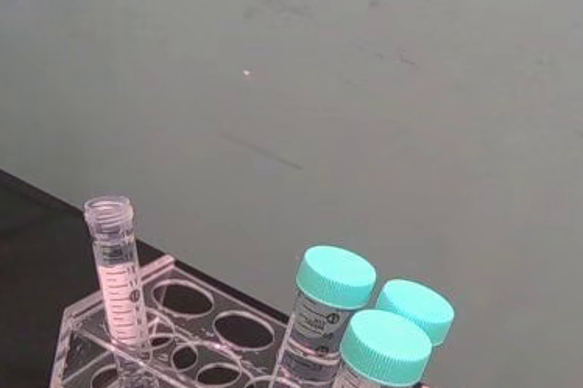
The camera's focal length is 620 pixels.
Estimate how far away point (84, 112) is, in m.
0.840
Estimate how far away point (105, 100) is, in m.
0.824
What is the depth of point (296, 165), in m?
0.783
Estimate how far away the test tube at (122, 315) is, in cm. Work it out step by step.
Actual span ≈ 1.5 cm
Opposite edges: (107, 318), (145, 311)
Apparent span = √((145 - 107)² + (318 - 311)²) = 39 px
Distance from the camera = focal length · actual span / apparent span = 620 · 1.5 / 39 = 23.8 cm
